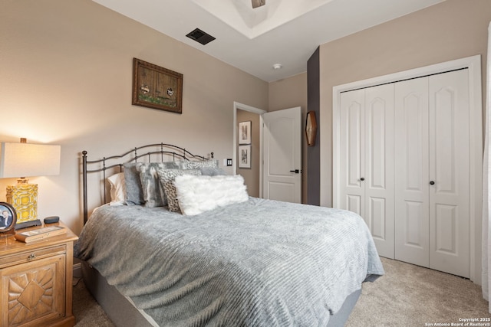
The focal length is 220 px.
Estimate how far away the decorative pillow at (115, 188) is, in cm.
218.4
